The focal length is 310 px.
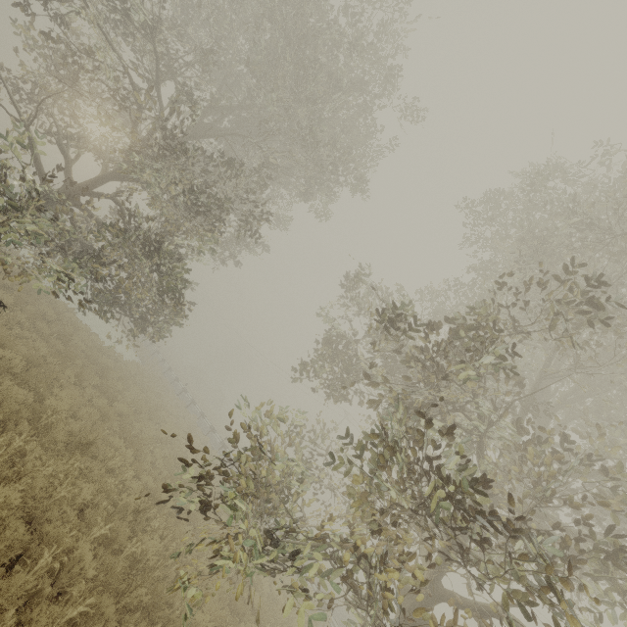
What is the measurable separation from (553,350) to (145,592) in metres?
11.3

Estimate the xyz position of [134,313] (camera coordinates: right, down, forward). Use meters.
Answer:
(-7.00, -0.02, 12.27)

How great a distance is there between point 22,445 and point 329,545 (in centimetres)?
575

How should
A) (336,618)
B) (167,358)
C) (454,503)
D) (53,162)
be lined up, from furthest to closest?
(53,162) > (167,358) > (336,618) > (454,503)

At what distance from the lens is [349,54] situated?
10766mm

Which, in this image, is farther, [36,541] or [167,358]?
[167,358]

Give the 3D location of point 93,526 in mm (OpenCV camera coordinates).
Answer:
(-4204, 4073, 5992)

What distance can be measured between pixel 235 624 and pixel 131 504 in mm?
3899

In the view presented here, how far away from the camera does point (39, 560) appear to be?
4.35 metres

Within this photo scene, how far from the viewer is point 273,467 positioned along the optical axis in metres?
5.43

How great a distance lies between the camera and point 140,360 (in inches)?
1120

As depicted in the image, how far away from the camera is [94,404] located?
10414mm

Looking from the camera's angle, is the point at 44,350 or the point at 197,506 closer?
the point at 44,350

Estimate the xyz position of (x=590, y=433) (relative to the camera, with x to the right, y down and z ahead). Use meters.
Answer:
(6.96, 3.02, 7.88)

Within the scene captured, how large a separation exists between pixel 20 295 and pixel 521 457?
1615cm

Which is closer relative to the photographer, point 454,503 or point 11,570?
point 454,503

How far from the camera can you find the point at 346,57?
1173cm

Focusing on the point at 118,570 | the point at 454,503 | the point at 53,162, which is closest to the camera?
the point at 454,503

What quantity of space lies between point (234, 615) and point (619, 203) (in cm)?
1392

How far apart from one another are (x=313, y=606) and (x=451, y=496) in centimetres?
214

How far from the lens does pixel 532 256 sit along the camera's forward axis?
28.2 feet

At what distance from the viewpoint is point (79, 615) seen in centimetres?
453
